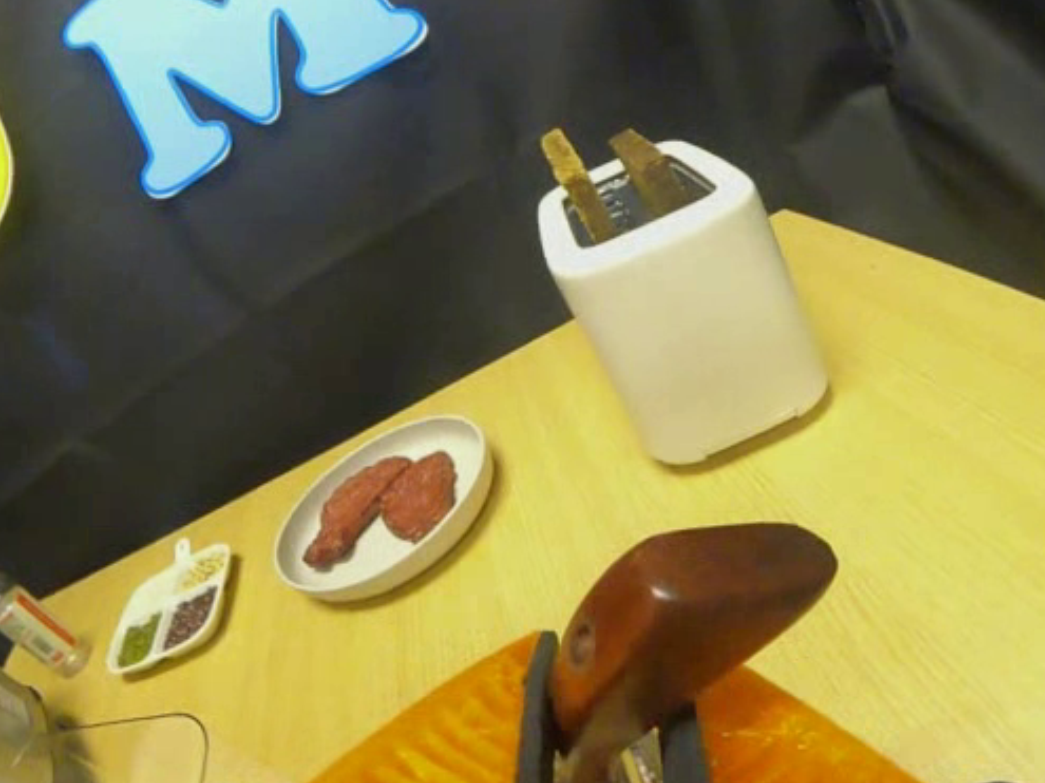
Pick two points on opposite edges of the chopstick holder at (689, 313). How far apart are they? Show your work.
True size ≈ 11.5 cm
Edge pixels: (580, 324), (778, 245)
Apparent size = √((778 - 580)² + (324 - 245)²) = 213 px
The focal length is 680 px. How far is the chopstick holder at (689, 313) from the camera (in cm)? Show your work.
Distance from the camera = focal length · true size / apparent size = 680 · 11.5 / 213 = 36.7 cm
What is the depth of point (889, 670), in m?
0.242
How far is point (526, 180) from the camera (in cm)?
76.8
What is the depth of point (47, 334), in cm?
61.3
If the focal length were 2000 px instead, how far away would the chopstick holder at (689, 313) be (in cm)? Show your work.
Distance from the camera = focal length · true size / apparent size = 2000 · 11.5 / 213 = 108.0 cm
